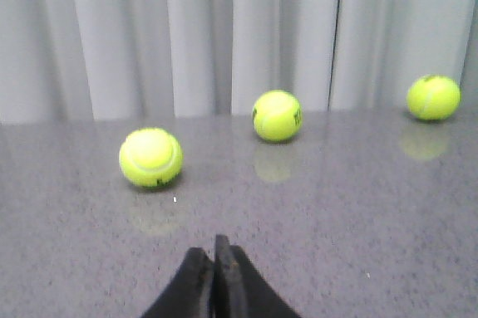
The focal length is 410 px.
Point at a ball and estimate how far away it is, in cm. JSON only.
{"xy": [277, 112], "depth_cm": 53.9}
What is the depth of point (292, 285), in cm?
31.5
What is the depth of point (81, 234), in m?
0.401
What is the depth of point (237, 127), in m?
0.639
